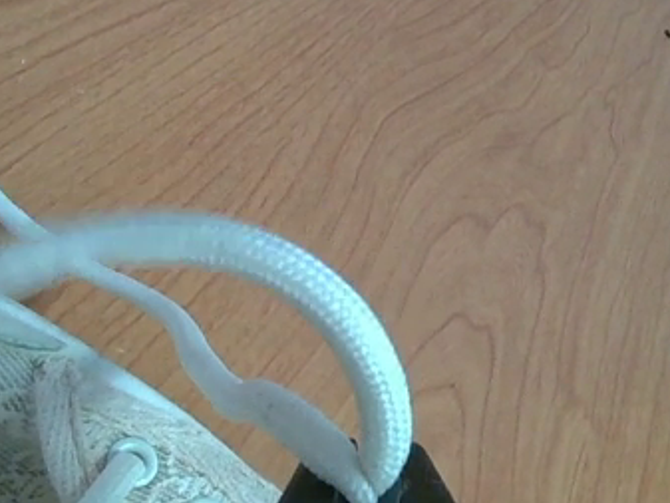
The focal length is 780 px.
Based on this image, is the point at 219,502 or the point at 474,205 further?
the point at 474,205

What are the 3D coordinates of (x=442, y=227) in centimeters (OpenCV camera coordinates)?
(3.8, -0.9, 27.3)

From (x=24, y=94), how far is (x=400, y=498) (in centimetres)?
17.3

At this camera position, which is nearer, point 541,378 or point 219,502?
point 219,502

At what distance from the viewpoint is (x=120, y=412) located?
13.7cm

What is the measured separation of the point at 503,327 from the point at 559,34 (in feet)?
0.584

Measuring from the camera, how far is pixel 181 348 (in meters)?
0.196

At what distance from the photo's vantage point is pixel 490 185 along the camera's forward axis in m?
0.296

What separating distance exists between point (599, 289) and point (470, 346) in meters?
0.080

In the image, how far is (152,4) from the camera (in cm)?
24.6

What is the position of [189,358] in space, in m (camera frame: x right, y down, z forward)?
(-0.035, 0.026, 0.192)

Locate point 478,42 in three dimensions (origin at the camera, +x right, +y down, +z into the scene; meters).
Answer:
(0.063, -0.091, 0.334)

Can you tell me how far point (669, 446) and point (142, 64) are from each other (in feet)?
0.753

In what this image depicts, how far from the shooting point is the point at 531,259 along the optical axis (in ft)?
0.956

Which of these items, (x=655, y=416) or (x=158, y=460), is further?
(x=655, y=416)

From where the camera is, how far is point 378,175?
268 mm

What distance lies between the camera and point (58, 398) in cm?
13.2

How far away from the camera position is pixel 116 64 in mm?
229

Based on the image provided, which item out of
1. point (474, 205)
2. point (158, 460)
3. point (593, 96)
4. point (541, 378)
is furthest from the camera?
point (593, 96)

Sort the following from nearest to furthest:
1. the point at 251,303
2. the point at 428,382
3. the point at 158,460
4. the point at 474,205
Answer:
the point at 158,460 → the point at 251,303 → the point at 428,382 → the point at 474,205

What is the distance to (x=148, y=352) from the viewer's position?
198mm

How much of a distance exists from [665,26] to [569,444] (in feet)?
0.955
